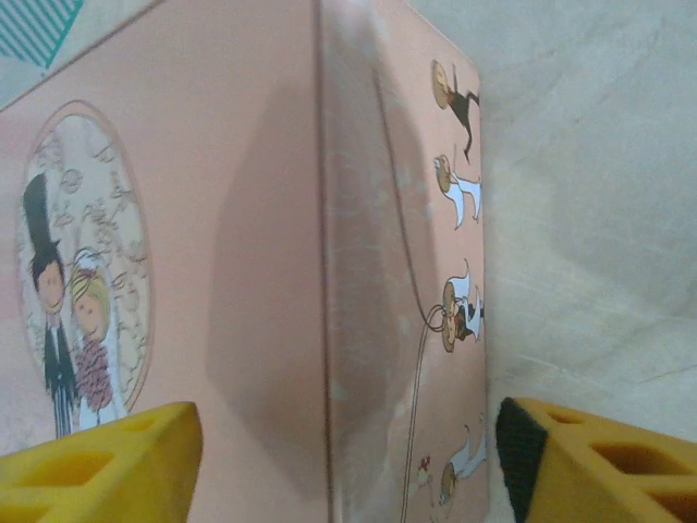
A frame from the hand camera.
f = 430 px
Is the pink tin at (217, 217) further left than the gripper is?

yes

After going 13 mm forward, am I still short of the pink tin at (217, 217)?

yes

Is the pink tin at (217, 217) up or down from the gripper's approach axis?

up

